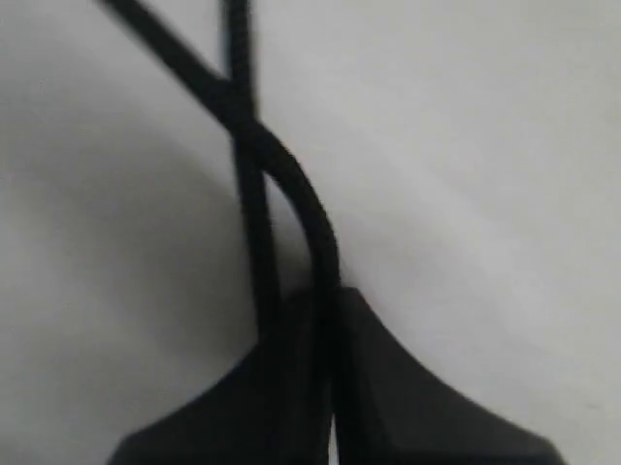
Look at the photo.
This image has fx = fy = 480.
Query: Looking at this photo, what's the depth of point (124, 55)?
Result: It's 10.4 centimeters away.
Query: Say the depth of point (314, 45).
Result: 11.4 centimeters from the camera.
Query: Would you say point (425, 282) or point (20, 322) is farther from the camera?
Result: It would be point (425, 282).
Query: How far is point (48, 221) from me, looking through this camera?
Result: That's 10.7 centimeters.
